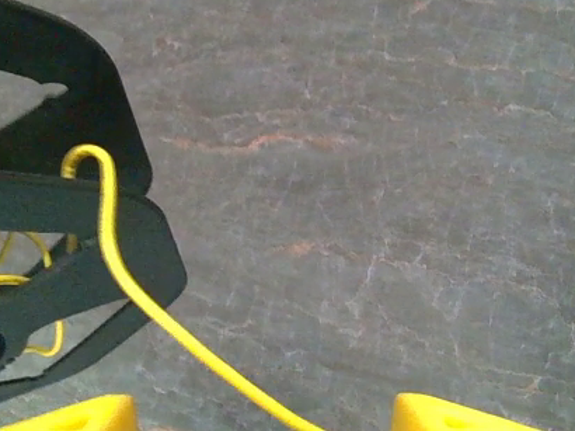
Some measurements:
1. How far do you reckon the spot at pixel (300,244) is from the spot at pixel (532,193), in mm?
Looks like 183 mm.
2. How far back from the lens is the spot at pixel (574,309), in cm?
38.7 cm or so.
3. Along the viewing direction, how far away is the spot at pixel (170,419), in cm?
Roughly 42.6 cm from the viewpoint.
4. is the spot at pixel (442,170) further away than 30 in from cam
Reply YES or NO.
NO
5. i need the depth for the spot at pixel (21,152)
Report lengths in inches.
7.5 in from the camera.
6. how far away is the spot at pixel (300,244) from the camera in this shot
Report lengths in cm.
45.6 cm.
